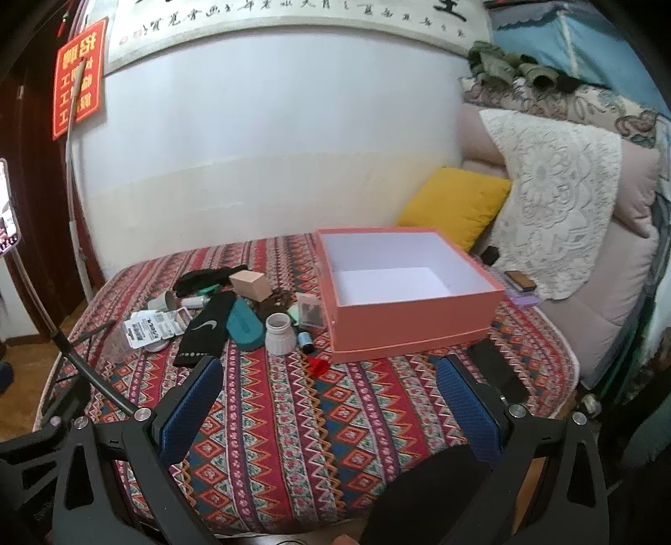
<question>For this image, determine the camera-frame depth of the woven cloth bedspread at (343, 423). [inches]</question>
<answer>13.4 inches</answer>
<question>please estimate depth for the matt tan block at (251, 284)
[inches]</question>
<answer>20.8 inches</answer>
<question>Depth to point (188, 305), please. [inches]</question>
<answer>21.6 inches</answer>
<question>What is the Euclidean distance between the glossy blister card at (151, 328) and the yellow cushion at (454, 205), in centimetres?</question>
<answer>95.9 centimetres</answer>
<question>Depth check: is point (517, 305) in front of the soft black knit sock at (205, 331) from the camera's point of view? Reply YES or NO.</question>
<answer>NO</answer>
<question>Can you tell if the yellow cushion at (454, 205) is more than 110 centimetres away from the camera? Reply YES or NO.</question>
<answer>NO</answer>
